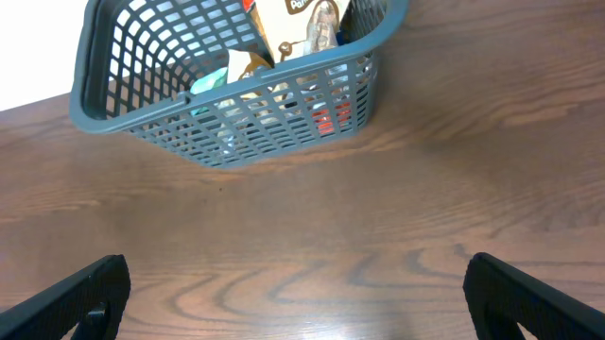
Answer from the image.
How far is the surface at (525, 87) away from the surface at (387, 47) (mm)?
Straight line: 263 millimetres.
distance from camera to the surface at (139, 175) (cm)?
The depth is 68.0 centimetres.
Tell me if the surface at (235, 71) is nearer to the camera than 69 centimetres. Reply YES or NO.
YES.
